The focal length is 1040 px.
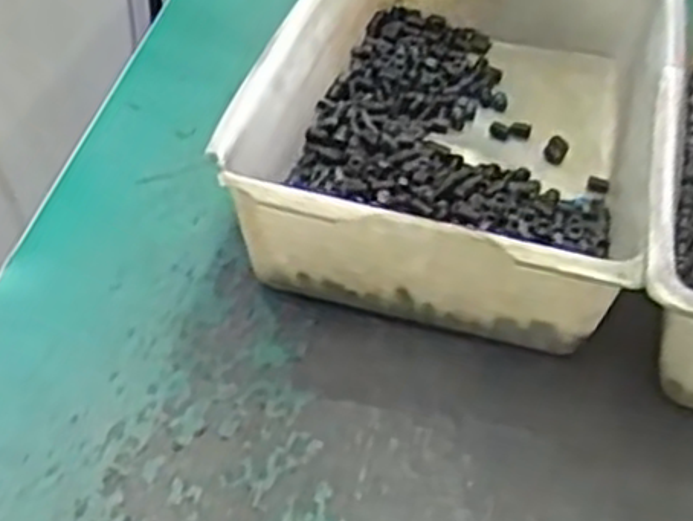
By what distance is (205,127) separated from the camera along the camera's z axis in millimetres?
417

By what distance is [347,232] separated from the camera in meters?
0.31

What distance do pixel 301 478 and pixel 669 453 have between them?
107 millimetres

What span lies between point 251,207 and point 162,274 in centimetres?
6.2

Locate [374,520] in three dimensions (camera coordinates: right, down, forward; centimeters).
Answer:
(0.8, 7.2, 28.8)

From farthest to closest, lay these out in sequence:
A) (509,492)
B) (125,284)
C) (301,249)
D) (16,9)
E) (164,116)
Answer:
(16,9), (164,116), (125,284), (301,249), (509,492)

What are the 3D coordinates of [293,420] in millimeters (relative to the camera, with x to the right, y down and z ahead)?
(-16, 48, 313)

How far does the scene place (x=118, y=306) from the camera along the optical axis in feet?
1.15

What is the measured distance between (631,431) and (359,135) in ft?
0.48

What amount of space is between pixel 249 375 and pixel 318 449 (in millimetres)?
36

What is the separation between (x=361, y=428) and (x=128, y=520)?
7.1 cm

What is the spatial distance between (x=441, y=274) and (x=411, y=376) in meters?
0.04

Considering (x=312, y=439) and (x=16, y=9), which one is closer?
(x=312, y=439)

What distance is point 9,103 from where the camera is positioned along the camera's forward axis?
877 mm

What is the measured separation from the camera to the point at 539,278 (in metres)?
0.30

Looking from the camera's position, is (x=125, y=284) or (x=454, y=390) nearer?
(x=454, y=390)

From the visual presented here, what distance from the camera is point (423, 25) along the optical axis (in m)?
0.46

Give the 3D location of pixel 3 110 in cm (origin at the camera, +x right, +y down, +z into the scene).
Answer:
(-29.1, -12.7, 88.2)

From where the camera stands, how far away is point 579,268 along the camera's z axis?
28.8 cm

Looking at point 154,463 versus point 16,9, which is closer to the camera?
point 154,463

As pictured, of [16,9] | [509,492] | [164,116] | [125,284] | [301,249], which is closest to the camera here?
[509,492]

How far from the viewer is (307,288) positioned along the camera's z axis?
34.3cm

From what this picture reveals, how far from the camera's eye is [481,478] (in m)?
0.30
